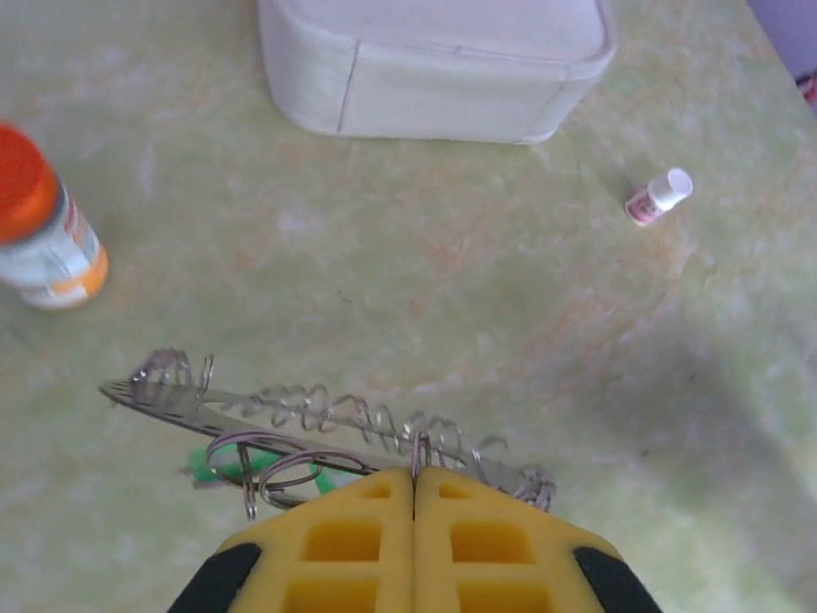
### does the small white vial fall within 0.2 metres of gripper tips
No.

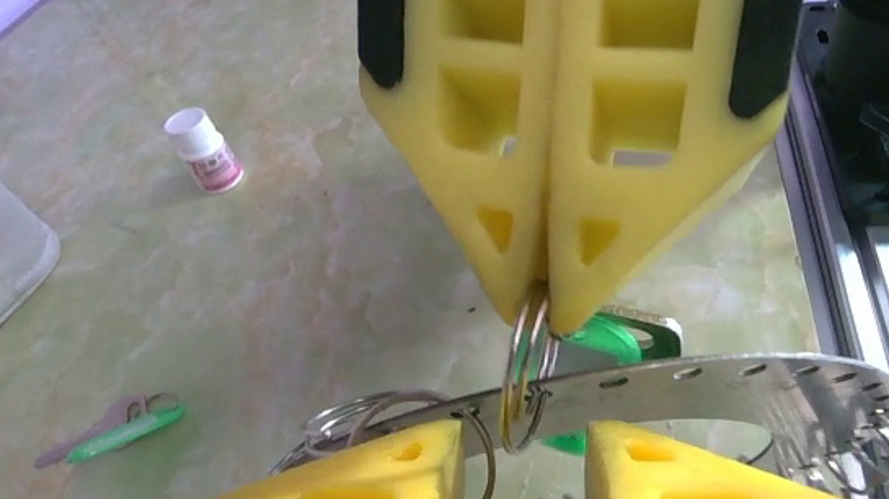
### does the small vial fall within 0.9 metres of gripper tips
Yes.

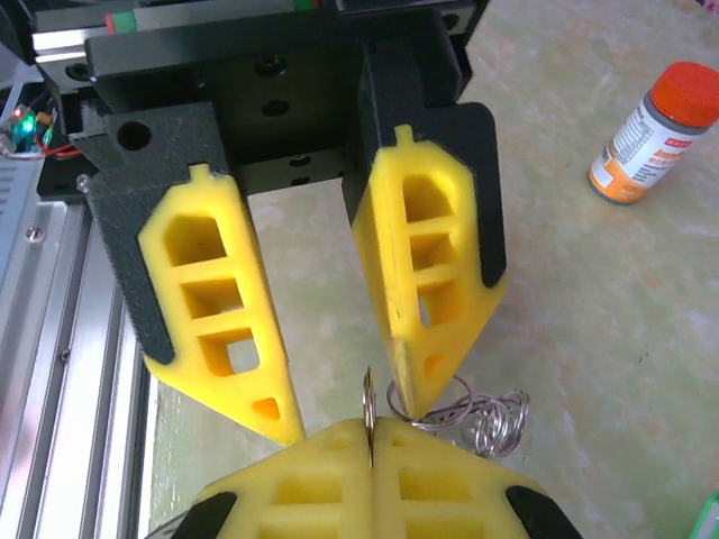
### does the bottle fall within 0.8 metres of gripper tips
Yes.

